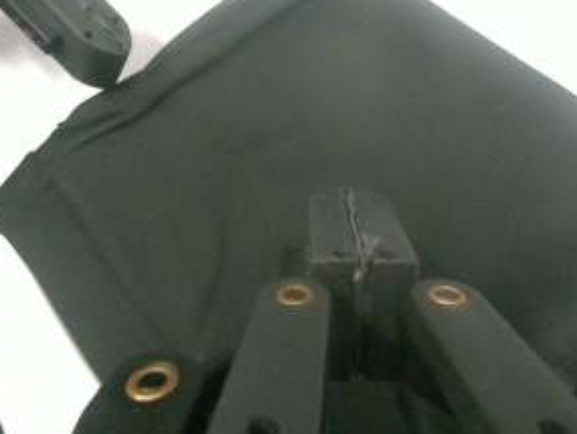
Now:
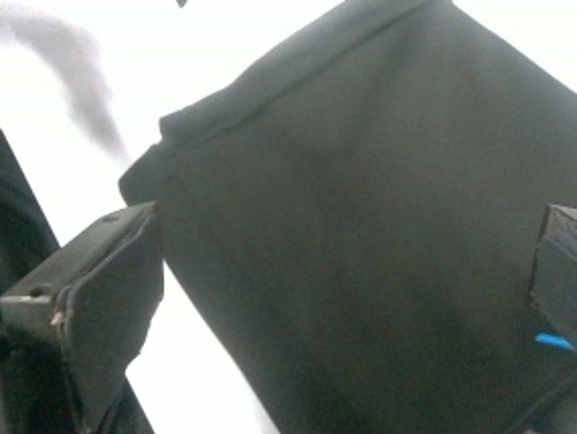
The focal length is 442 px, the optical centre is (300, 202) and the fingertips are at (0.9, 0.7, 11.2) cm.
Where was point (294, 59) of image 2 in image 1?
[198, 43]
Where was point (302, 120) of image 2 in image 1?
[201, 110]
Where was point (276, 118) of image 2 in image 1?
[176, 107]
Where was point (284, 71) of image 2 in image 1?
[187, 57]
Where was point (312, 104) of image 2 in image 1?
[214, 91]
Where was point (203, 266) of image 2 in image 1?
[77, 280]
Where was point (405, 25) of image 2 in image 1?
out of view
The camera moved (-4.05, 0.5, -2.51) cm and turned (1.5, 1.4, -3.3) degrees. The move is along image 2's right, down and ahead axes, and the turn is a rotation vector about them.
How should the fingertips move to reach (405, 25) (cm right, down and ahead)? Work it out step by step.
Match in image 1: out of view, so can't triangulate
Depth by eye: about 23.7 cm
Right of the camera = (x - centre x) * depth / focal length = (405 - 300) * 23.7 / 442 = 5.6 cm
Down from the camera = (y - centre y) * depth / focal length = (25 - 202) * 23.7 / 442 = -9.5 cm
Offset = (right, down, depth) - fingertips = (5.6, -9.5, 23.7) - (0.9, 0.7, 11.2) = (4.7, -10.2, 12.5) cm
Between the fingers? no
